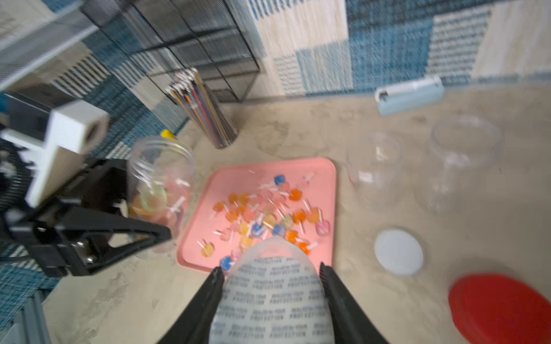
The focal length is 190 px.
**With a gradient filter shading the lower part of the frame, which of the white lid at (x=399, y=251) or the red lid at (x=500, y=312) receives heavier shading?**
The red lid.

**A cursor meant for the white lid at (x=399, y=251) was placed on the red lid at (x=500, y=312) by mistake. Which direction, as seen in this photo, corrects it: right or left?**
Left.

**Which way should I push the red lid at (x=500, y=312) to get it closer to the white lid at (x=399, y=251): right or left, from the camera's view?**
Left.

